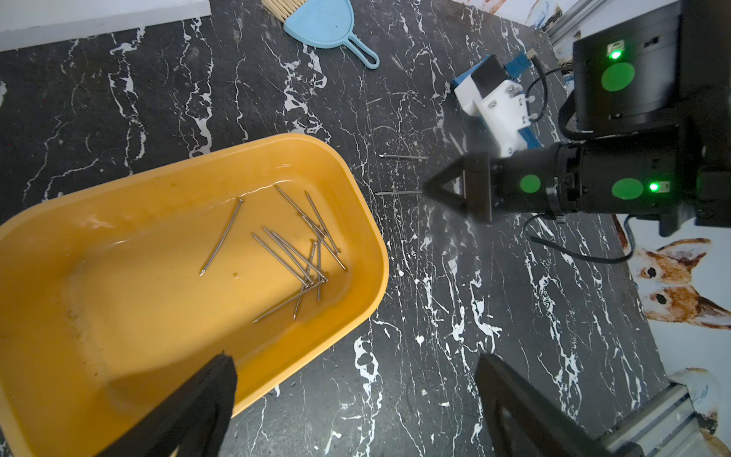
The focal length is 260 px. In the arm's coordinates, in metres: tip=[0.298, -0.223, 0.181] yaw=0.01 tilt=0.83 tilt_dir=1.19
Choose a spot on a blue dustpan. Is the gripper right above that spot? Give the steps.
Blue dustpan: at (321, 23)
Where the gripper would land: (290, 327)
Error right in the image ≈ 0.015 m
Error up in the image ≈ 0.353 m
Image right, in the arm's axes = (cos(yaw), sin(yaw)) = (cos(0.01), sin(0.01)) = (1.000, 0.010)
Image up, in the arm's axes = (-sin(yaw), cos(yaw)) = (-0.010, 1.000)
Move = error right * image right + error up * image up = 0.015 * (1.000, 0.010) + 0.353 * (-0.010, 1.000) = (0.011, 0.353) m
Target = tip + move = (0.298, -0.223) + (0.011, 0.353) = (0.309, 0.130) m
Distance to move = sqrt(0.011^2 + 0.353^2) = 0.353 m
Lined up (within 0.02 m)? 0.353 >= 0.02, so no
